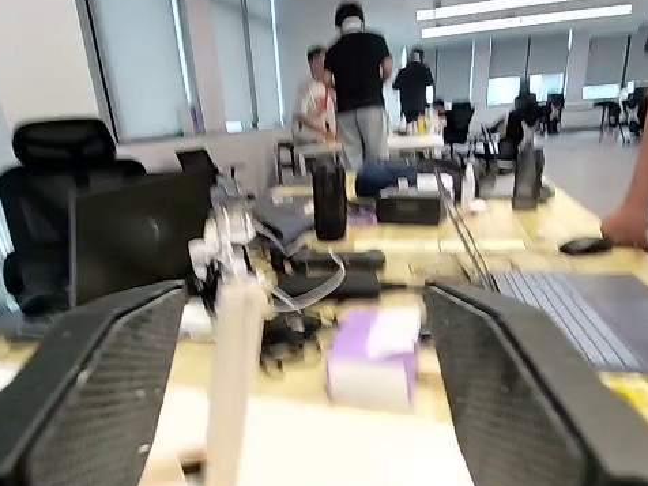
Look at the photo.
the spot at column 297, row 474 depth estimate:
37.3 centimetres
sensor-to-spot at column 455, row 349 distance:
8.5 centimetres
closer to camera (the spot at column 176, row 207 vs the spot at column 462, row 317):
the spot at column 462, row 317
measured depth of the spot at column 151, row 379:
8.1 centimetres
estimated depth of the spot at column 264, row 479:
36.8 centimetres
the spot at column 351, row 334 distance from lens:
50.7 centimetres
